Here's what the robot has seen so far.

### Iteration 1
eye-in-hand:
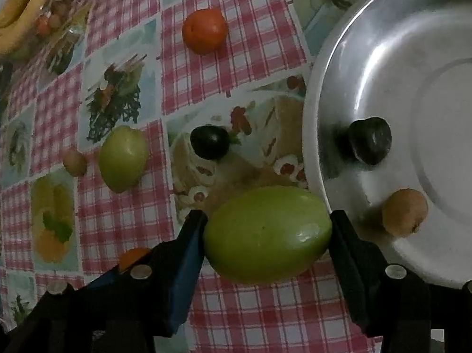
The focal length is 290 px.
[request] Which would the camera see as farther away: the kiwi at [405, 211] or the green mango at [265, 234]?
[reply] the kiwi

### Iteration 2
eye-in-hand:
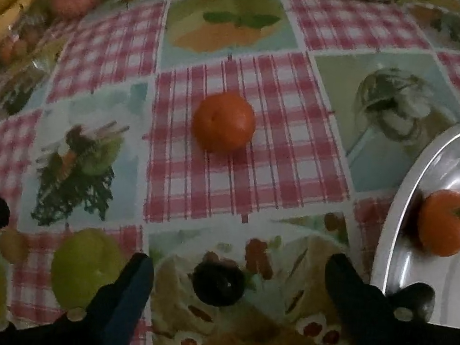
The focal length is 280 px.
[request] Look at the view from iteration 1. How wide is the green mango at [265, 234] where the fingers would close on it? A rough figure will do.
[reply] 48 mm
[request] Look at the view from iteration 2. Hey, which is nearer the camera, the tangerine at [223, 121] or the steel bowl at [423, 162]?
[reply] the steel bowl
